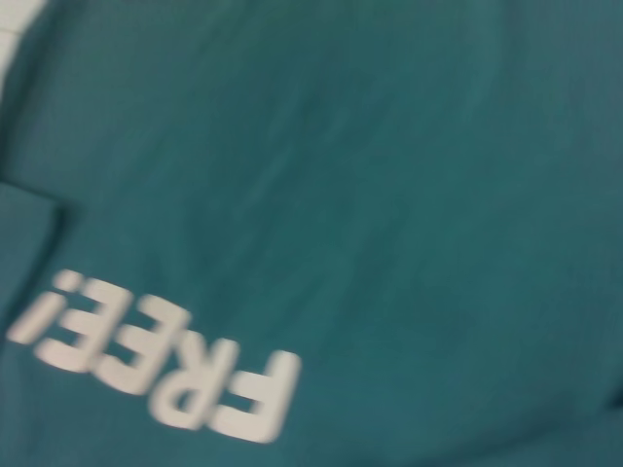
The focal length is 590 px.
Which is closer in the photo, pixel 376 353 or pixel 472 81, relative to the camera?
pixel 376 353

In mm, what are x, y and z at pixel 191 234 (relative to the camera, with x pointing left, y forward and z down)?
(78, 365, 0)

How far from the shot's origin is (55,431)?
31.7cm

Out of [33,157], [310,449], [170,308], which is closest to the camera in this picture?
[310,449]

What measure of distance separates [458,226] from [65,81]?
0.328 m

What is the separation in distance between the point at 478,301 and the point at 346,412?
8.8cm

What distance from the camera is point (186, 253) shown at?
359 mm

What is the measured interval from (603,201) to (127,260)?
0.276m

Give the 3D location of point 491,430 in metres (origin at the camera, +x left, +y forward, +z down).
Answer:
(-0.079, 0.272, 0.089)

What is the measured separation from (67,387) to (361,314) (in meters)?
0.167

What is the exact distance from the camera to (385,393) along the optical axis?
0.291 m

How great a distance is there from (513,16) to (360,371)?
260 mm

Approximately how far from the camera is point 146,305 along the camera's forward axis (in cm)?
34.6

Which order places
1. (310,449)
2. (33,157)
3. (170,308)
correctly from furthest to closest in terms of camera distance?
(33,157), (170,308), (310,449)

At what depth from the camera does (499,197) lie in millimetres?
332

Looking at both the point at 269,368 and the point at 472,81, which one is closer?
the point at 269,368

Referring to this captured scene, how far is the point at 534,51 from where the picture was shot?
378 millimetres

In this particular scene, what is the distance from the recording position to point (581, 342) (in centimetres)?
28.3

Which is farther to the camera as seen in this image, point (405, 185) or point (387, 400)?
point (405, 185)

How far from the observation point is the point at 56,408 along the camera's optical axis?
0.324 meters

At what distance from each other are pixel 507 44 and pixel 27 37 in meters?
0.390

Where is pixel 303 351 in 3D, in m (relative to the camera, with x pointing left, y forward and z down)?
(0.007, 0.311, 0.061)

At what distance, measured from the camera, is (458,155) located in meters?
0.352
